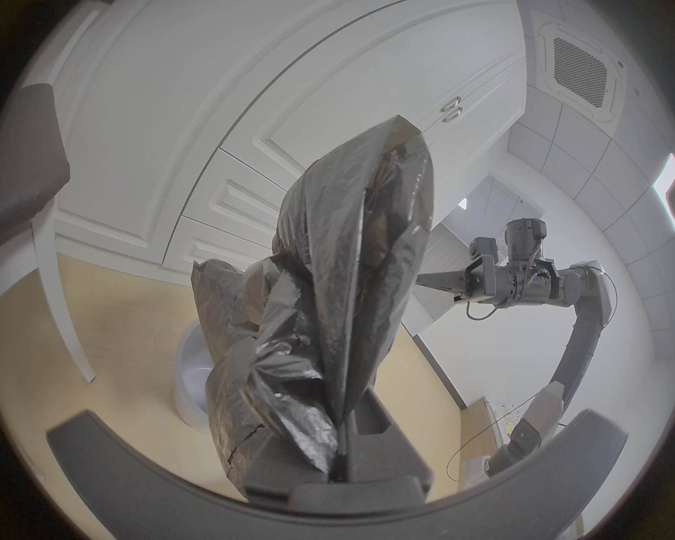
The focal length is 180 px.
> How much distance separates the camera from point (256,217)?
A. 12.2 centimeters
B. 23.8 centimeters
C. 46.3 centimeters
C
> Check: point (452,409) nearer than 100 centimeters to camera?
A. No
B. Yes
A
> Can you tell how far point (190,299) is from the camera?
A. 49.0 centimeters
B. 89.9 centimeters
A
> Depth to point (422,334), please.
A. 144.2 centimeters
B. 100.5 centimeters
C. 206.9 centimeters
C
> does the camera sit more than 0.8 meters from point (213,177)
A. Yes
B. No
B
